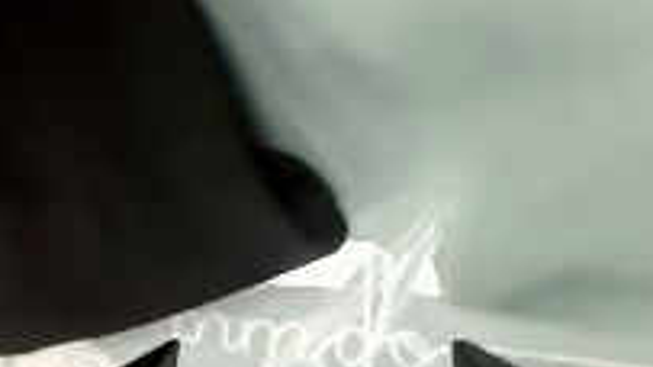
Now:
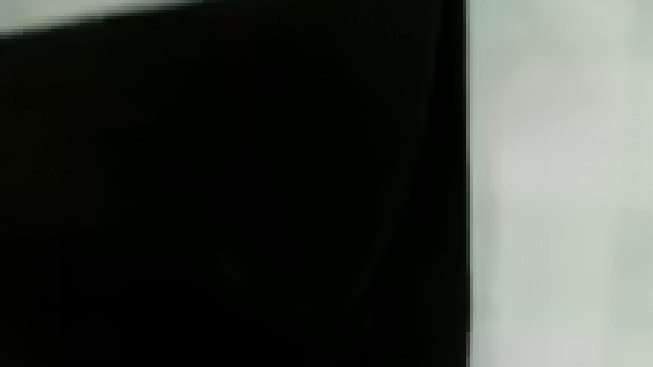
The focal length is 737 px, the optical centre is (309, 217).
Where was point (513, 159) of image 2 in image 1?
out of view
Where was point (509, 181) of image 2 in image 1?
out of view
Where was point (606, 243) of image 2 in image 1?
out of view
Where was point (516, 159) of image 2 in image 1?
out of view
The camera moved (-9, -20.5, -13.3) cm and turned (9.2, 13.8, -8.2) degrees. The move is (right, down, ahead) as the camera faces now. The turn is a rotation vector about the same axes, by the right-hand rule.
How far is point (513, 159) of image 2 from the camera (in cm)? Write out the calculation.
Match in image 1: out of view, so can't triangulate
Depth by eye ≈ 21.2 cm
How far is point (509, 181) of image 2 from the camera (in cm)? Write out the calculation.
Match in image 1: out of view, so can't triangulate
Depth by eye ≈ 21.5 cm
